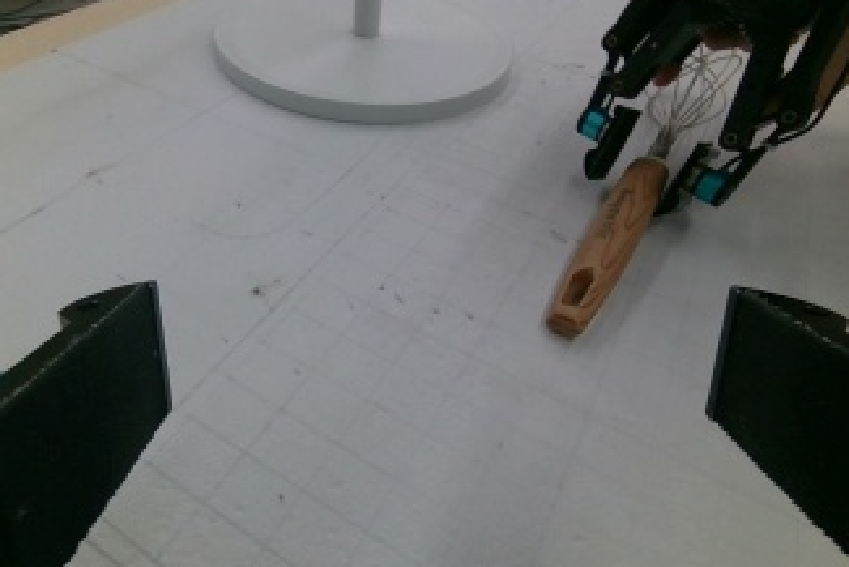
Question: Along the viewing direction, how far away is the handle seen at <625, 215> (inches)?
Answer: 10.3 in or so.

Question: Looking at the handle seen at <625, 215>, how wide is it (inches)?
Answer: Around 0.8 in across.

